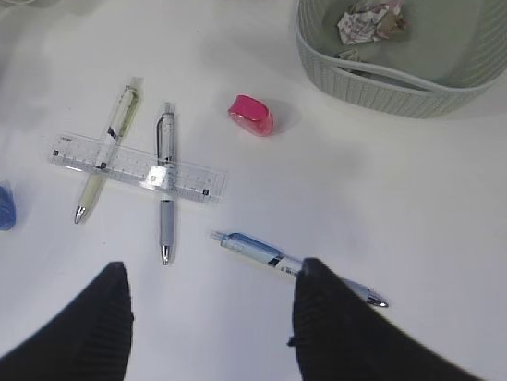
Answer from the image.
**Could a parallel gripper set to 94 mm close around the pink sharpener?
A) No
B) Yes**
B

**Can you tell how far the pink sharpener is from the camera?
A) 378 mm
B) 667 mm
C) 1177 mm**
A

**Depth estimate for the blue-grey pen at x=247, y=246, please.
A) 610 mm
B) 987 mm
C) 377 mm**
C

